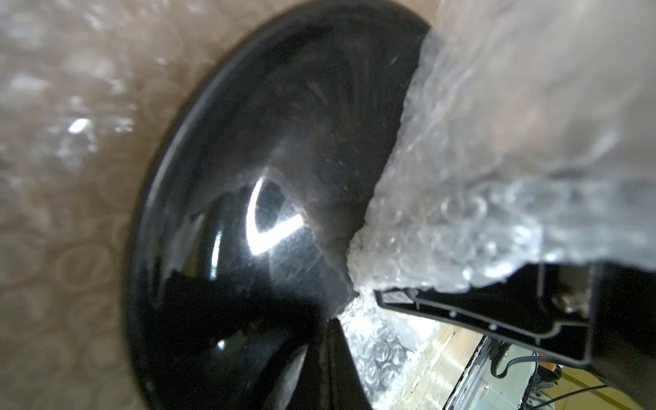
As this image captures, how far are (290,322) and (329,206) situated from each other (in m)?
0.045

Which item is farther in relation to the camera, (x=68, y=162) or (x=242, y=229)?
(x=242, y=229)

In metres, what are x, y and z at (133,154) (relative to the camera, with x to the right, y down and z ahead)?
(-0.044, -0.010, 0.052)

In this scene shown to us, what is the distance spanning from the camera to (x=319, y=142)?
0.079 m

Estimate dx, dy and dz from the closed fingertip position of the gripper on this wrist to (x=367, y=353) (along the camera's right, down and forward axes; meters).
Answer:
(0.022, 0.027, 0.031)

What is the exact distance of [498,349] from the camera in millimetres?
321

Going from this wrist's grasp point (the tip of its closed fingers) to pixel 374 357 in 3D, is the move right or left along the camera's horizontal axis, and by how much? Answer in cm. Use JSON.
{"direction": "right", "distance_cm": 2.7}

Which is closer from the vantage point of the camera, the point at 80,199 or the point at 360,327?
the point at 80,199

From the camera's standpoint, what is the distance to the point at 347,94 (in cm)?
7.7

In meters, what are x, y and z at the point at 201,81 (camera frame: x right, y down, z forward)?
(-0.031, -0.028, 0.057)

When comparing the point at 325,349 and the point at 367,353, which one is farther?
the point at 367,353

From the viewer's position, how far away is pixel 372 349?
0.128m

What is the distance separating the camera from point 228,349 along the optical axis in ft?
0.251

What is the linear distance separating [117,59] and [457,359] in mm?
317

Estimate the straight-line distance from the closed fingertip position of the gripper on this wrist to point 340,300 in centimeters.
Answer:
1.4

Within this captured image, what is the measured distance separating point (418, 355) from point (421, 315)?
104 mm

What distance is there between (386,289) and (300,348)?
0.042 m

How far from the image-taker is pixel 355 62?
7.5 centimetres

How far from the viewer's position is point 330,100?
7.5 cm

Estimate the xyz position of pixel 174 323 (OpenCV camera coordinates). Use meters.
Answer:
(-0.044, 0.033, 0.066)

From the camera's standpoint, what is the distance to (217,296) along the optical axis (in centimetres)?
7.2

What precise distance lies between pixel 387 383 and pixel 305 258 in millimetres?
118

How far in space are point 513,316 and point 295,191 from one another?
92mm

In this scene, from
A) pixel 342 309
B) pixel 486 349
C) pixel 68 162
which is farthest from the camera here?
pixel 486 349

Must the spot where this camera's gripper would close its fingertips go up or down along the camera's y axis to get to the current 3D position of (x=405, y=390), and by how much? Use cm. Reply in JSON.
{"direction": "down", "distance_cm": 7.8}

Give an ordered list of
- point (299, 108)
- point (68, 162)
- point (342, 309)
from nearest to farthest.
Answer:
point (68, 162)
point (299, 108)
point (342, 309)

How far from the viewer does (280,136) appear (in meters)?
0.071
